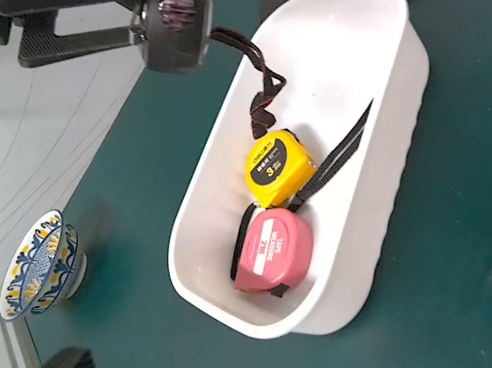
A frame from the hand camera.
1. 4 cm wide hole, the small yellow tape measure pass or not
Format: JSON
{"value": false}
2. Tell me the distance between the small yellow tape measure at pixel <281, 168> and the white storage box at pixel <339, 41>. (in cm) Format: JSON
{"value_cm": 12.8}
3. Can you tell how far the white storage box is from the camera, in cm? Format: JSON
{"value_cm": 41.4}
